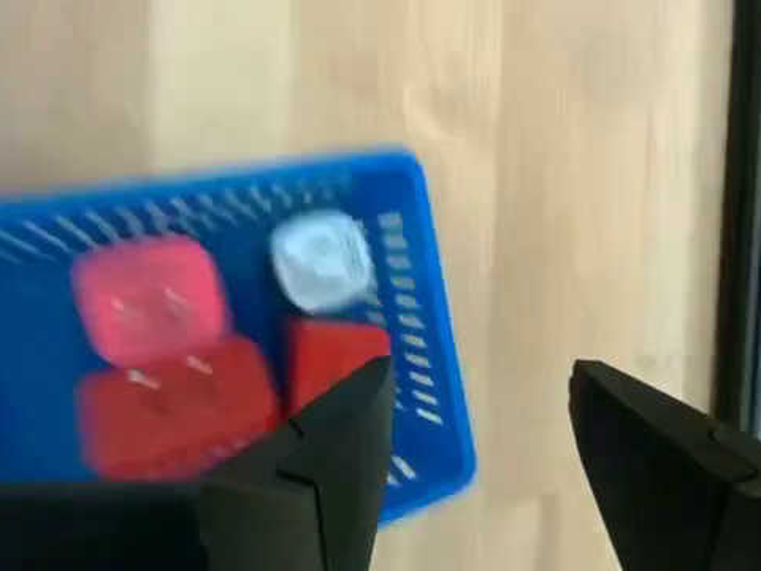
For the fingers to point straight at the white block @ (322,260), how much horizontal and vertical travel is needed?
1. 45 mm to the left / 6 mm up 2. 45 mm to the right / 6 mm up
1
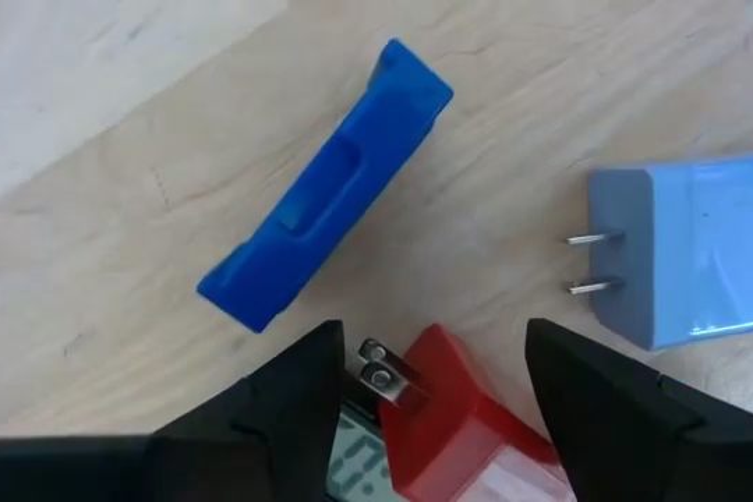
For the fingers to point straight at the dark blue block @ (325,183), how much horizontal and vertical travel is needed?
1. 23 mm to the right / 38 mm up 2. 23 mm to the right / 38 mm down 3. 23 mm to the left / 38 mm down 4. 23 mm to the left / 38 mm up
4
